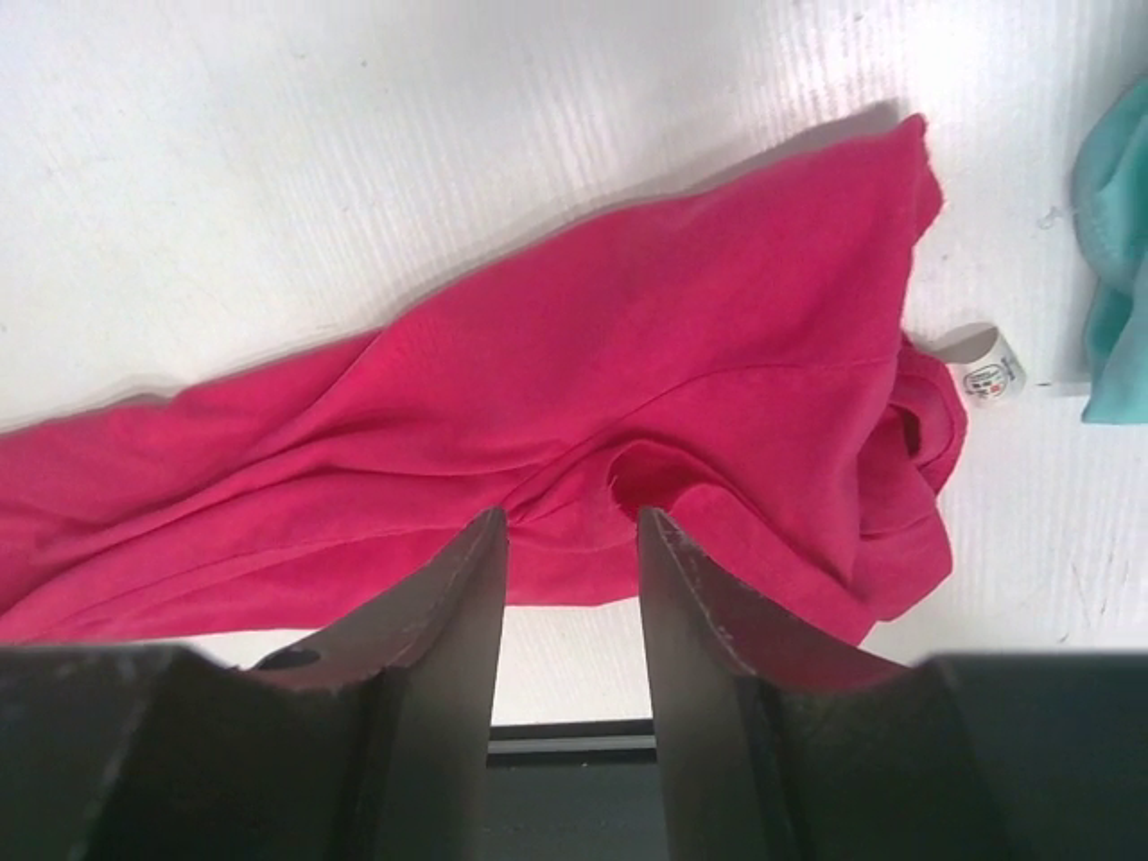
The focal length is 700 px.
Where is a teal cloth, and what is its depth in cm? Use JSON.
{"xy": [1109, 178], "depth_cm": 21.7}
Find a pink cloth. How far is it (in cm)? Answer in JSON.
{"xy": [700, 357], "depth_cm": 25.4}
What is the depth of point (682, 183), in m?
0.255
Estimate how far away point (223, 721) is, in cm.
4.1
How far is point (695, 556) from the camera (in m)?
0.114
